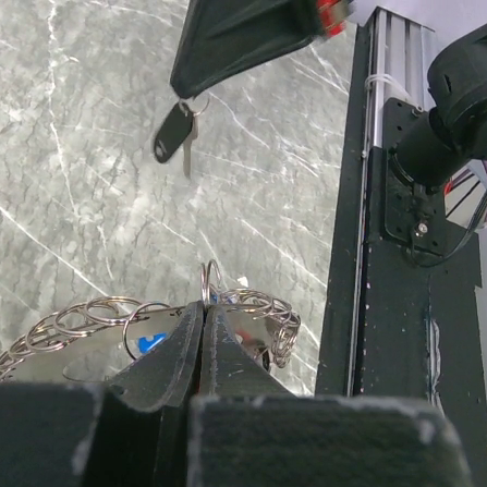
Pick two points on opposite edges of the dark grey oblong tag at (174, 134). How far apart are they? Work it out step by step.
Actual size ≈ 1.7 cm
Edges: (161, 125), (184, 141)
Size in pixels = √((184 − 161)² + (141 − 125)²) = 28 px
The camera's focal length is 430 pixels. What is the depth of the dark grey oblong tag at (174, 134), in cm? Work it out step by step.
Depth = focal length × actual size ÷ size in pixels = 430 × 1.7 ÷ 28 = 26.1 cm
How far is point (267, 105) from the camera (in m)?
0.44
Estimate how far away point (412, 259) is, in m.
0.40
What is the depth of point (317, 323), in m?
0.35
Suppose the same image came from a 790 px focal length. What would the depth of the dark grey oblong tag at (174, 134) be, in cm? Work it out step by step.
Depth = focal length × actual size ÷ size in pixels = 790 × 1.7 ÷ 28 = 48.0 cm
